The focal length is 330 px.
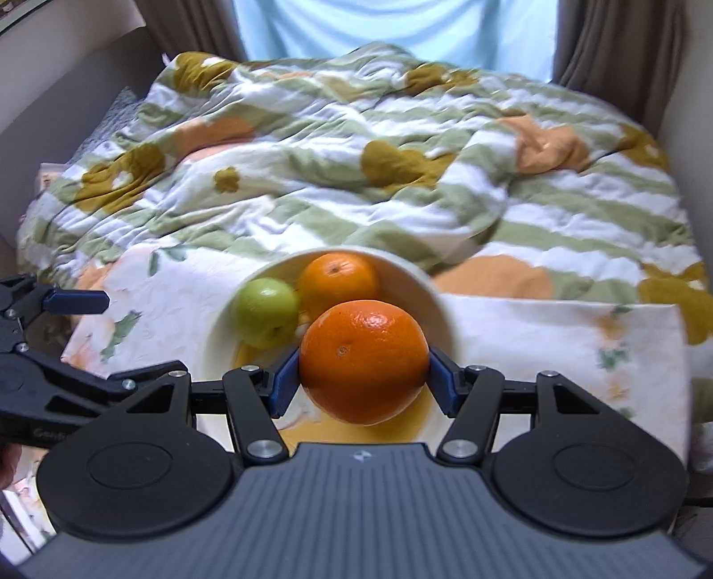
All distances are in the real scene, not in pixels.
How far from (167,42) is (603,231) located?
1.713 meters

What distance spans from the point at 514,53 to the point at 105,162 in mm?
1461

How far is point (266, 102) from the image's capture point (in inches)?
28.30

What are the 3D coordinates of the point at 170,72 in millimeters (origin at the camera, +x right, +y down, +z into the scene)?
(-615, -651, 794)

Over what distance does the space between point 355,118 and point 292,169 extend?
18.9cm

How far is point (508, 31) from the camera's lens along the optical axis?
0.894 m

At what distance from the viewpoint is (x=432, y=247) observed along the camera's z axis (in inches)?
18.15

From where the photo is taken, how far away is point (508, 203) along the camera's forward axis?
1.859 feet

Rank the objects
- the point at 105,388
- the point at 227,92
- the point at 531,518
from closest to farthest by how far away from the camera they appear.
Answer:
the point at 531,518, the point at 105,388, the point at 227,92

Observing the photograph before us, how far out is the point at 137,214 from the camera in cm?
69.7

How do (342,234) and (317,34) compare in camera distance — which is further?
(317,34)

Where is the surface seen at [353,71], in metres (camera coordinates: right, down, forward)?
(-0.022, -0.618, 0.878)

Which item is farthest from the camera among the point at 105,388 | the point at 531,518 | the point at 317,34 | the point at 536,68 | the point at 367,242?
the point at 317,34

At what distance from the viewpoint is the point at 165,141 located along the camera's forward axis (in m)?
0.737

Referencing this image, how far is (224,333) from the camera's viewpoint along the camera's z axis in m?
0.245

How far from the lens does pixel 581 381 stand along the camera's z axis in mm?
208

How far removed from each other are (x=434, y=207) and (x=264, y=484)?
18.33 inches

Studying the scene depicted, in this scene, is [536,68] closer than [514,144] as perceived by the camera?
No

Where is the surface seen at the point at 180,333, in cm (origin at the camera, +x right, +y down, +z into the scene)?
(-17.0, 5.7, 27.8)

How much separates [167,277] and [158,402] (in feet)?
0.955

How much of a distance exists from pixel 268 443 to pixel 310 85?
0.863 m

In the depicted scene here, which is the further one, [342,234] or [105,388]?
[342,234]

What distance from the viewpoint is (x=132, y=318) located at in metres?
0.294
